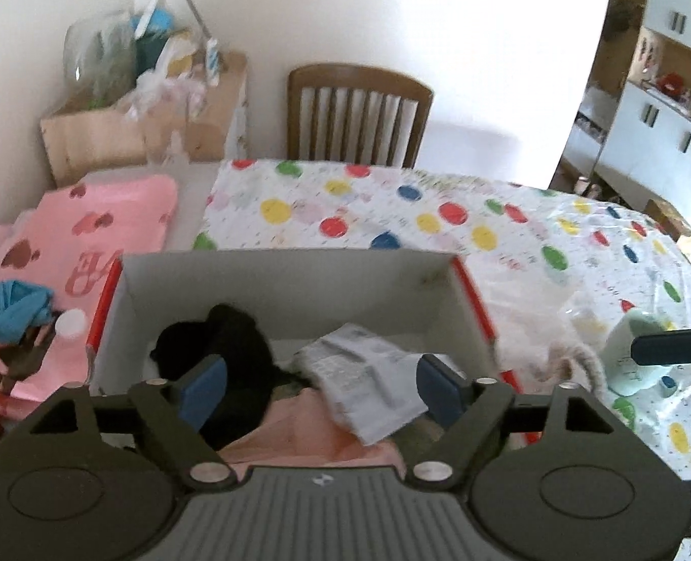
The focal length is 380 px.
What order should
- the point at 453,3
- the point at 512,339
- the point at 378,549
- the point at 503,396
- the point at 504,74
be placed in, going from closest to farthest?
the point at 378,549, the point at 503,396, the point at 512,339, the point at 453,3, the point at 504,74

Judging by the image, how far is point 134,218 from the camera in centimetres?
41.4

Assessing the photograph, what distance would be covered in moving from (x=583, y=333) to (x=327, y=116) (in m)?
1.00

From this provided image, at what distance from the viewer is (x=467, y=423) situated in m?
0.08

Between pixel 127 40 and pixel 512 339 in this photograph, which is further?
pixel 127 40

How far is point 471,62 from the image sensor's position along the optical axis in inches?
42.22

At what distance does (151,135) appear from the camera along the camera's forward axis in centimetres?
44.4

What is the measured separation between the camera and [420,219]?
0.52 m

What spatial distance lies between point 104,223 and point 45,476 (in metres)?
0.45

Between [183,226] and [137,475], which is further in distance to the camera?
[183,226]

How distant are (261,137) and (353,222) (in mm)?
834

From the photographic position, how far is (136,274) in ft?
0.88

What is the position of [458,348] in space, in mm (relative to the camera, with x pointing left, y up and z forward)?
(-92, -55, 295)

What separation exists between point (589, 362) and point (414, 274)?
0.656 ft

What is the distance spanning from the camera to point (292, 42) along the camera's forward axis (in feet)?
3.17

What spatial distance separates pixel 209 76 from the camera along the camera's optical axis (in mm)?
760

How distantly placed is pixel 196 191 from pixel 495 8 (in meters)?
1.13

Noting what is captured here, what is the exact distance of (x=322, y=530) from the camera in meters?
0.04

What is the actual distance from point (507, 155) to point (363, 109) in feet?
2.06

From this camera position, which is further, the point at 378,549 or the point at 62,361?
the point at 62,361

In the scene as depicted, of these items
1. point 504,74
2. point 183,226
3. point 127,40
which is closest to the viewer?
point 183,226

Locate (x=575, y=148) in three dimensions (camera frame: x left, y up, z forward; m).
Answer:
(-1.862, 1.035, 2.517)

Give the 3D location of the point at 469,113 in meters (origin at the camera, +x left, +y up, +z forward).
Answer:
(-0.448, 0.588, 1.213)
